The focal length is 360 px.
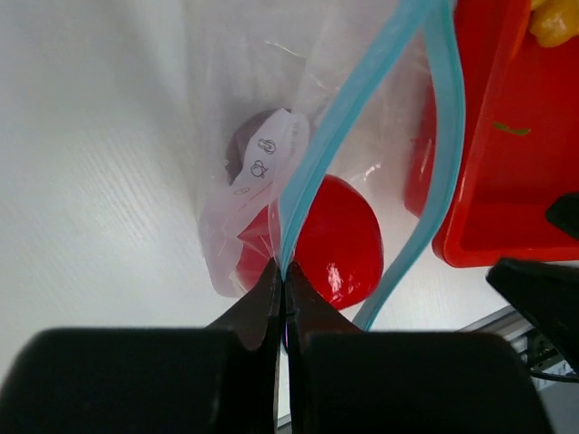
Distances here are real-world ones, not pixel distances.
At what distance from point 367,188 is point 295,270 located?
0.176m

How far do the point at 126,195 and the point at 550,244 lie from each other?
30.5 centimetres

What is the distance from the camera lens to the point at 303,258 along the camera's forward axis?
148 millimetres

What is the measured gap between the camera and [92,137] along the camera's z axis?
0.219 metres

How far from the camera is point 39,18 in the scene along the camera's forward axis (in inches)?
7.55

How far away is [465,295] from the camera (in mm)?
359

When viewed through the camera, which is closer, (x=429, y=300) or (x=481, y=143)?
(x=481, y=143)

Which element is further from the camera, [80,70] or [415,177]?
[415,177]

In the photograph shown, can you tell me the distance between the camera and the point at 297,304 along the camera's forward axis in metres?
0.093

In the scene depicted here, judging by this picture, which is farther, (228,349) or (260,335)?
(260,335)

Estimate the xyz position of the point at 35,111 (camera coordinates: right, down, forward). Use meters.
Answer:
(-0.149, -0.062, 0.206)

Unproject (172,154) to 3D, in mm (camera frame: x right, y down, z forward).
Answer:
(-77, -41, 235)

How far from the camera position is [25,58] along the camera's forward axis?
196mm

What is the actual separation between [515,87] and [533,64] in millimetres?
21

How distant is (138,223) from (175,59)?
110mm

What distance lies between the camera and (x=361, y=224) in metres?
0.161

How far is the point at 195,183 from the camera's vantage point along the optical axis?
0.246 metres

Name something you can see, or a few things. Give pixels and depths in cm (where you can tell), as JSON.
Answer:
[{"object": "dark purple fruit", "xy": [246, 142]}, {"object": "glossy red tomato-like fruit", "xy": [340, 241], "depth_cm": 15.4}]
